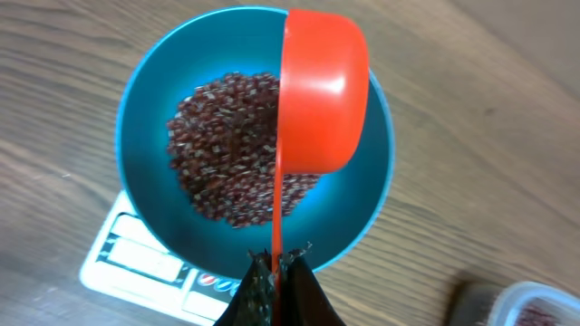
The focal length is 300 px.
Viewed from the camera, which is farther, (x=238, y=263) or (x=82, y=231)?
(x=82, y=231)

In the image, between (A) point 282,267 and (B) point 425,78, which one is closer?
(A) point 282,267

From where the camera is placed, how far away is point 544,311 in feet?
1.01

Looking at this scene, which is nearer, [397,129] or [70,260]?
[70,260]

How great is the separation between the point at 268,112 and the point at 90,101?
5.90 inches

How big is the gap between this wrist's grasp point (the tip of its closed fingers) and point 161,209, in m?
0.11

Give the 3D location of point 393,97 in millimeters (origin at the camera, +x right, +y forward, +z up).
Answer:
(117, 323, 71)

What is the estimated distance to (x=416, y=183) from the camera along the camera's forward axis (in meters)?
0.32

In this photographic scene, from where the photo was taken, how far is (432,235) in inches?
12.61

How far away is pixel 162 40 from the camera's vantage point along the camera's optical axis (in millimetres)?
161

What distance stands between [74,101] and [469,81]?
0.42 meters

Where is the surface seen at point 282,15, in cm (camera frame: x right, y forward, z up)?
(-0.3, 18.4, 9.2)

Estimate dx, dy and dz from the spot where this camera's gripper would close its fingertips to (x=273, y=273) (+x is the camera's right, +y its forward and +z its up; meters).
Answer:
(-0.004, -0.018, 0.005)

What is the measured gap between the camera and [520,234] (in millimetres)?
355

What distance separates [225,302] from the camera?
0.790 ft

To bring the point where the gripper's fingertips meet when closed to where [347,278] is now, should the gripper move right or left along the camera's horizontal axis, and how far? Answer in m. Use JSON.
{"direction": "right", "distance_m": 0.059}

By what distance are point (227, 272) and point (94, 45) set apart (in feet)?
0.72

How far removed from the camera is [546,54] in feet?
1.30

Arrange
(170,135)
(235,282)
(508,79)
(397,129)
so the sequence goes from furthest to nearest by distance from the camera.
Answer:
1. (508,79)
2. (397,129)
3. (170,135)
4. (235,282)

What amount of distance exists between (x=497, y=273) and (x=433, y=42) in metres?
0.28

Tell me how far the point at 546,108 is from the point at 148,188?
1.592ft

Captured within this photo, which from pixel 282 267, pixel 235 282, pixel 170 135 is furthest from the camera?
pixel 170 135

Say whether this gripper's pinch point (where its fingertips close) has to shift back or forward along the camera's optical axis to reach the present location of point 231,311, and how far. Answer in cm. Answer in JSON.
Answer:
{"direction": "back", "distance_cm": 3.5}

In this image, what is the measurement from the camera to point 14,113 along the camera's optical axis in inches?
8.90

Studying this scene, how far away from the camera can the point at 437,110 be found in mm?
338

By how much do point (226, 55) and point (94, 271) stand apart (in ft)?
0.61

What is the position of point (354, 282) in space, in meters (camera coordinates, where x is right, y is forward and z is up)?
(0.067, 0.291, -0.120)
